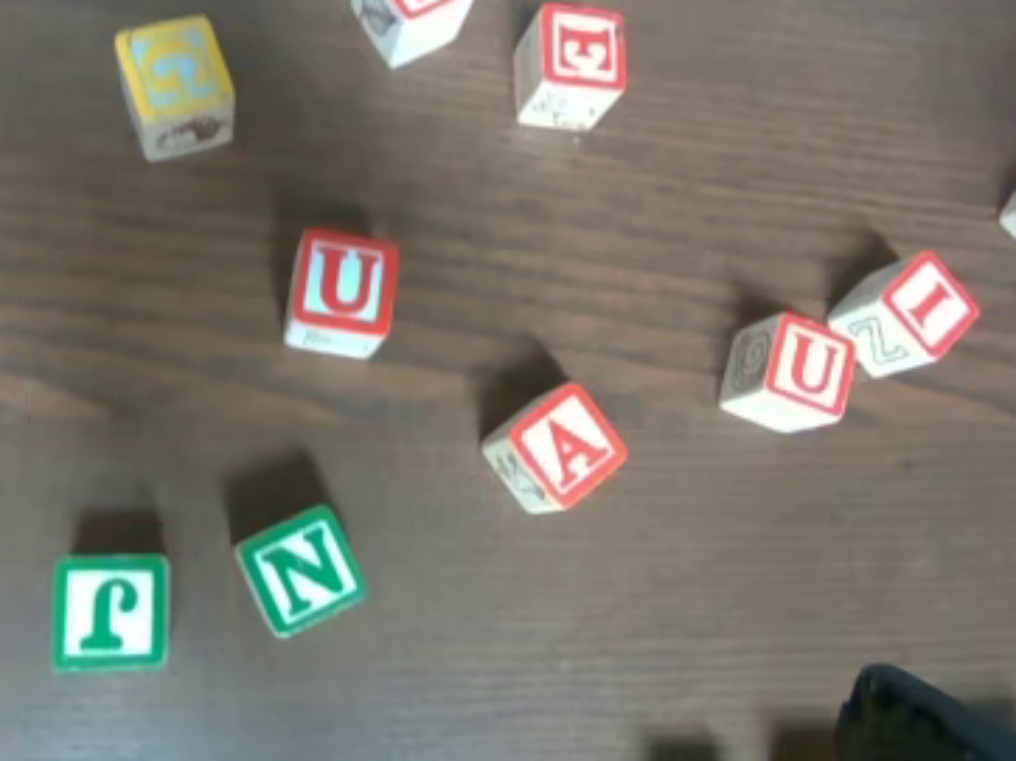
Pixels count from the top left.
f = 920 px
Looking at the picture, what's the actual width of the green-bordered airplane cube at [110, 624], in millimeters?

30 millimeters

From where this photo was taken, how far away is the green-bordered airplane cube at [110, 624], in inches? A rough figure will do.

10 inches

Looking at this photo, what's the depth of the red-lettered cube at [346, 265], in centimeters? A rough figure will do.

28 centimeters

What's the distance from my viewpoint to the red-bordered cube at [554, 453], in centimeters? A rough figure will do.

28 centimeters

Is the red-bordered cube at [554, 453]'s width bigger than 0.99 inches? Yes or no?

yes

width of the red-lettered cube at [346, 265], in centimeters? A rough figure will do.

3 centimeters

